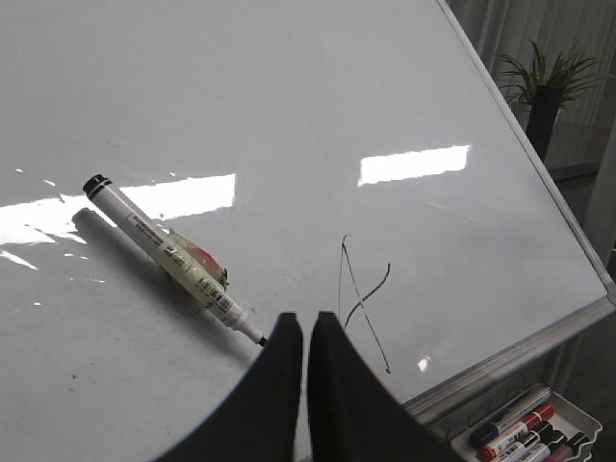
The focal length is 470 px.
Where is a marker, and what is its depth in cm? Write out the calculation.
Position in the image: (166, 247)
Opposite edges: (167, 272), (188, 250)
Size in pixels = √((188 − 167)² + (272 − 250)²) = 30 px
True size ≈ 1.6 cm
Distance from the camera = focal length × true size / size in pixels = 470 × 1.6 / 30 = 25.1 cm
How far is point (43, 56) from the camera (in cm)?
30.2
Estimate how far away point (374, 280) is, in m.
0.359
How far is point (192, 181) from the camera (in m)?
0.317
